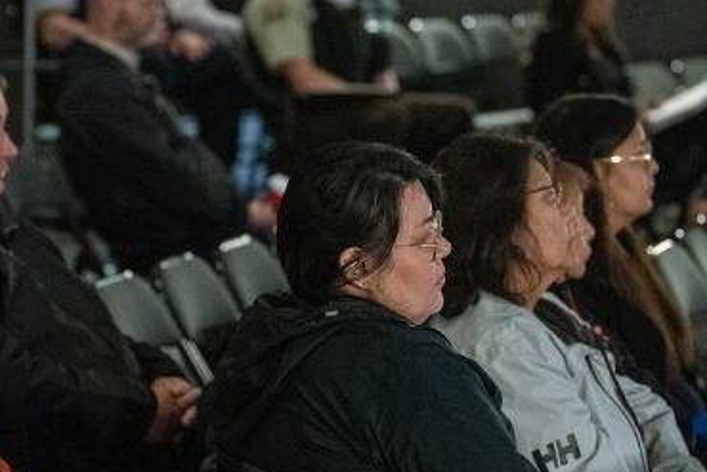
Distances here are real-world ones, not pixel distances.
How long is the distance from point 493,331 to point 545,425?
17cm

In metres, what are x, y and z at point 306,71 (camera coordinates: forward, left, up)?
(12.92, 0.15, 0.54)

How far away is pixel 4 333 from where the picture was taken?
7000mm

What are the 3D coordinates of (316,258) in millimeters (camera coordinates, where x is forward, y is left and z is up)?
(5286, 50, -31)

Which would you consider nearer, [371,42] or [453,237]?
[453,237]

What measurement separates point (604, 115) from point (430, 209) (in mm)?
2621

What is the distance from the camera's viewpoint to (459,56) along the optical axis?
1777 cm

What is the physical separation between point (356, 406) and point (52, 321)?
8.23ft

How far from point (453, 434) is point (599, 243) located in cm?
293

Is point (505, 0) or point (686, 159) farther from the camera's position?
point (505, 0)

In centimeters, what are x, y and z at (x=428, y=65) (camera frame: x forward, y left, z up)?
(1714, -33, 75)

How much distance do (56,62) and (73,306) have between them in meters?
6.79

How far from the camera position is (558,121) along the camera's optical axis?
317 inches

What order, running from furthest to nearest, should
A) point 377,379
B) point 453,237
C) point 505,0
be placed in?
point 505,0 > point 453,237 > point 377,379

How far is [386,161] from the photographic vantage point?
17.7ft

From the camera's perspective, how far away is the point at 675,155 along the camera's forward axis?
45.3 ft

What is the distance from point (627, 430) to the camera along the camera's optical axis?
6557 mm

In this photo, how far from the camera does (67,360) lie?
24.0ft

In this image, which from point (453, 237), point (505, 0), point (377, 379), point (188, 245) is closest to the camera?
point (377, 379)

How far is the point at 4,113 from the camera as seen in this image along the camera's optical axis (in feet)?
23.5

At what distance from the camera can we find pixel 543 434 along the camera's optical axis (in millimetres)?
6160

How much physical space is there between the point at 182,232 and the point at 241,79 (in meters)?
4.16

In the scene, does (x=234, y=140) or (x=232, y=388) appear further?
(x=234, y=140)
